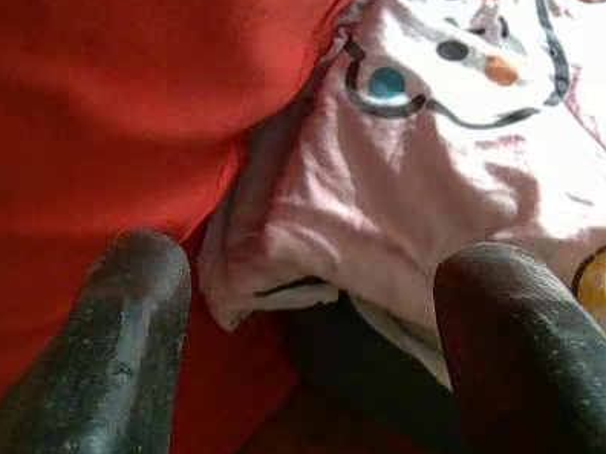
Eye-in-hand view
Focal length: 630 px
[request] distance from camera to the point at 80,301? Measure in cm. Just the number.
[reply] 7.6
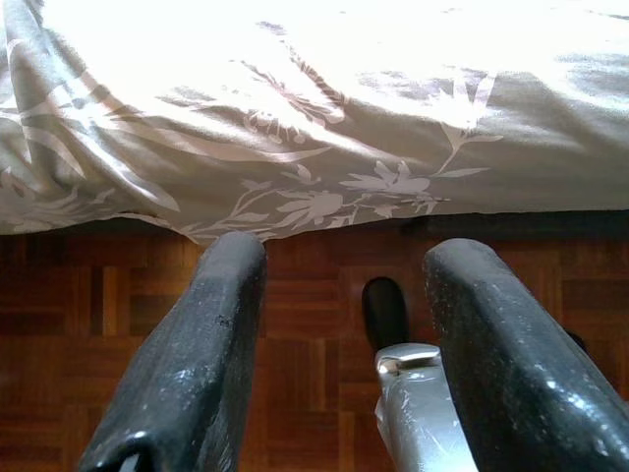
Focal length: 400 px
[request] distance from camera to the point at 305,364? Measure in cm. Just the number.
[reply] 72.3
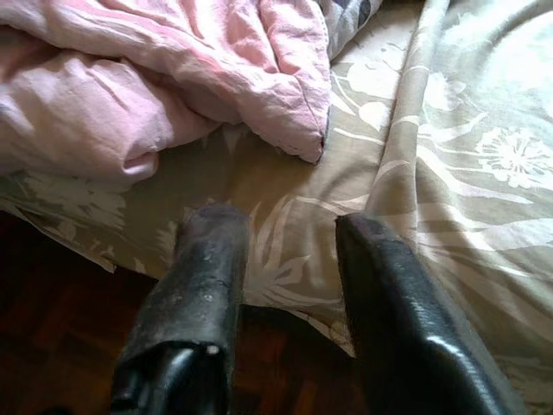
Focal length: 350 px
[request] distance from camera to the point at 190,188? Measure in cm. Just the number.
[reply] 26.4
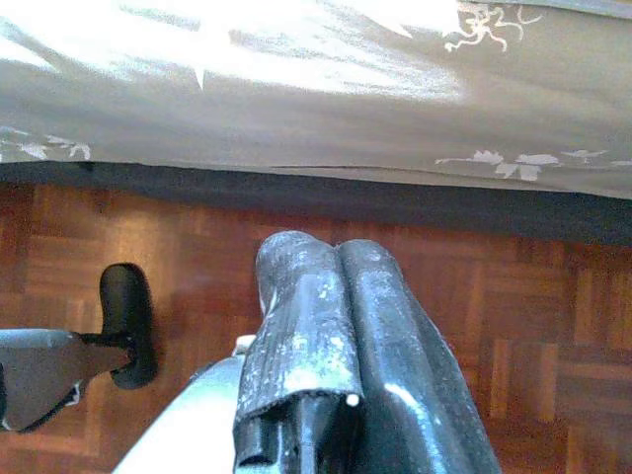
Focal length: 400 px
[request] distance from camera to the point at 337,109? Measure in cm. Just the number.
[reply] 32.1
